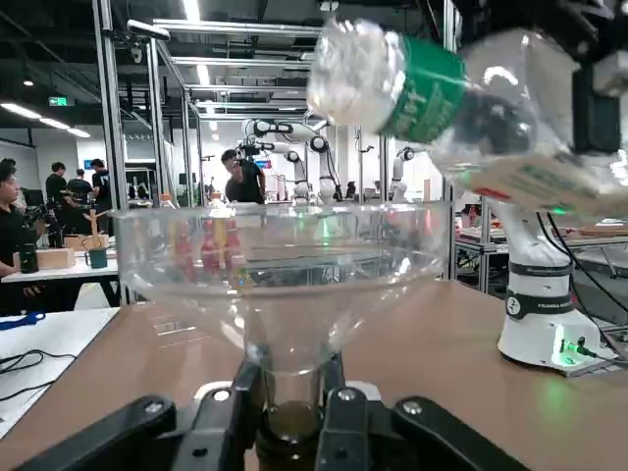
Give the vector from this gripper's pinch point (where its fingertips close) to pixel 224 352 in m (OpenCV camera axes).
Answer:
(-0.205, 0.210, 0.729)

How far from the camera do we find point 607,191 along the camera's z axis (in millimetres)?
202

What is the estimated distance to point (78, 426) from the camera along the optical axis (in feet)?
2.044

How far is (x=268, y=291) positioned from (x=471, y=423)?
0.620 metres

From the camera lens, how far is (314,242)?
0.333ft

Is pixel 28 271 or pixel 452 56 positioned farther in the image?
pixel 28 271

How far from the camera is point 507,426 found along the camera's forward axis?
1.924 ft

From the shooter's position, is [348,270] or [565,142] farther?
[565,142]

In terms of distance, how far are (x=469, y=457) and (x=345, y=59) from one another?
0.597ft

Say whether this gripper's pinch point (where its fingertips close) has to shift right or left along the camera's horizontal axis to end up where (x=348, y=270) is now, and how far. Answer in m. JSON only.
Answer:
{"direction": "right", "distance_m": 0.017}

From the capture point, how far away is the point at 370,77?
0.191 metres

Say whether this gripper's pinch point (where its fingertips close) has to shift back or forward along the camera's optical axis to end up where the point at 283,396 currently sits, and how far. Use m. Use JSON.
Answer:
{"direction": "back", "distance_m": 0.023}

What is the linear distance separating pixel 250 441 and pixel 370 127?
0.520ft

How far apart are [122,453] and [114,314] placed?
4.110 feet

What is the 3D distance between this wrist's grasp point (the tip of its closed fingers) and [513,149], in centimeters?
14.8

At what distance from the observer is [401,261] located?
0.109m

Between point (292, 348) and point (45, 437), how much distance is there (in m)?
0.696

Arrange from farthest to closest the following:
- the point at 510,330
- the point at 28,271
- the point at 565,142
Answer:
the point at 28,271 > the point at 510,330 > the point at 565,142

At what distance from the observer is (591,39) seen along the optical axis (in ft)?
0.611

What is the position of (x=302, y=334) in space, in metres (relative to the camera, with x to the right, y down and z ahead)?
(-0.004, 0.028, 0.113)

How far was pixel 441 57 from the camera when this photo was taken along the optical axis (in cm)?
19.5

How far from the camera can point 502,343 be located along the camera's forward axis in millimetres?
819

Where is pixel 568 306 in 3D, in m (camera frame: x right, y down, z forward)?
(0.507, 0.132, 0.758)

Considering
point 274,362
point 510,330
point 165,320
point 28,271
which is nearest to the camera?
point 274,362

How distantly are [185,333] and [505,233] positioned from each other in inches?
32.16

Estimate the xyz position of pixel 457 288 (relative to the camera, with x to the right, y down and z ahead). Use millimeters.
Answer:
(502, 170, 1346)

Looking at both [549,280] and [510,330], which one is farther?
[510,330]
